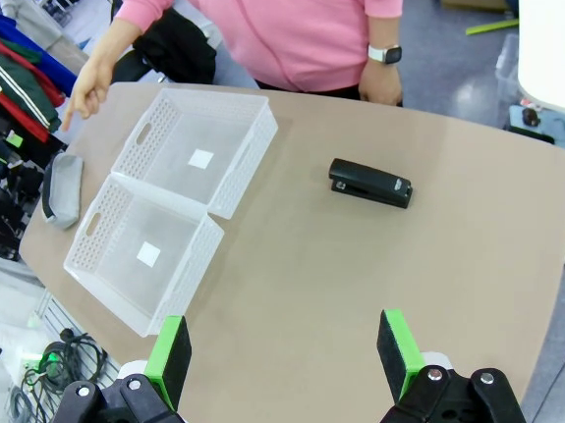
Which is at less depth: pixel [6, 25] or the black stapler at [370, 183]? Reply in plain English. Between pixel [6, 25] and the black stapler at [370, 183], the one closer to the camera is the black stapler at [370, 183].
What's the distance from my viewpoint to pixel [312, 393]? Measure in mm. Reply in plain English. Measured from the camera, pixel [312, 393] is 427mm away.
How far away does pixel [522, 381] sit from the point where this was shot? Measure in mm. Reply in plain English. Pixel [522, 381] is at a depth of 328mm.
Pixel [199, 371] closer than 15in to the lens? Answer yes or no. no
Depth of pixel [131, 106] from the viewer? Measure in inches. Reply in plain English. The camera sees pixel [131, 106] at a depth of 34.5in.
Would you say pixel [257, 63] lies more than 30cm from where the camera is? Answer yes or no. yes
